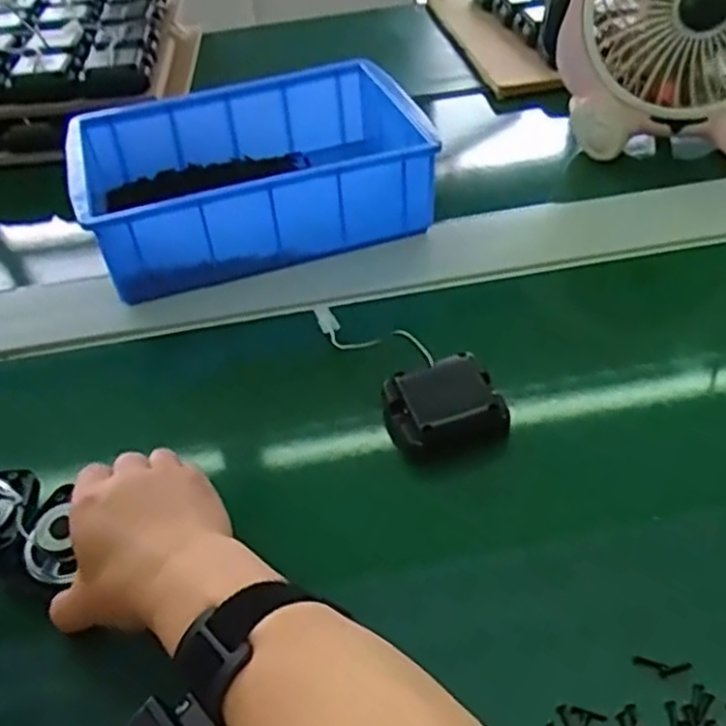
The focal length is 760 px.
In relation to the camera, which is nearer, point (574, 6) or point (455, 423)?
point (455, 423)

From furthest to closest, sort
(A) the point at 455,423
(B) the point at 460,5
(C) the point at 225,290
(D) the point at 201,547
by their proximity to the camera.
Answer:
(B) the point at 460,5 → (C) the point at 225,290 → (A) the point at 455,423 → (D) the point at 201,547

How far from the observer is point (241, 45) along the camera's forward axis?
1083 millimetres

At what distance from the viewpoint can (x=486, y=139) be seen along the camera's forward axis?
8.482ft

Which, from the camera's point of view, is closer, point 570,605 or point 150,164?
point 570,605

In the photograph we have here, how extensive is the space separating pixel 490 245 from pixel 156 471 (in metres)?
0.39

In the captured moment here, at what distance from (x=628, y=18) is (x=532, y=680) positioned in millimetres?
567

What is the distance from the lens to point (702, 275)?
843mm

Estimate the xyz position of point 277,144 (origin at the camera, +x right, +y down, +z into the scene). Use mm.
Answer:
(-87, -222, 776)

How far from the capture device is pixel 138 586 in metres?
0.35

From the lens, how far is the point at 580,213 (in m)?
0.71

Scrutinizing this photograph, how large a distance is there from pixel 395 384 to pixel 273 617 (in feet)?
0.74

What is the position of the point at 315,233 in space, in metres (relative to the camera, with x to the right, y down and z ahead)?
(-0.040, -0.107, 0.633)

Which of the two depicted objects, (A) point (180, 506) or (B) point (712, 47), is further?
(B) point (712, 47)

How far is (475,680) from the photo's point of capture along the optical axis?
38.0 cm

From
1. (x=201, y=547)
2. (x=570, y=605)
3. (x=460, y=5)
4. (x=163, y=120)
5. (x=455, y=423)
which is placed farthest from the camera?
(x=460, y=5)

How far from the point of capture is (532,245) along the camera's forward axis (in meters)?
0.71

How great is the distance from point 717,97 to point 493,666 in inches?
22.16

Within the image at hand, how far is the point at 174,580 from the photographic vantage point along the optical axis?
34.9cm

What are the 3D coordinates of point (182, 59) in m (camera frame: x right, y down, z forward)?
(-0.216, -0.364, 0.914)

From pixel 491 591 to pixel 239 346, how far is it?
31.0cm

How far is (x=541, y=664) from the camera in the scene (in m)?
0.39

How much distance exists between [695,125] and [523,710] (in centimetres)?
57.7
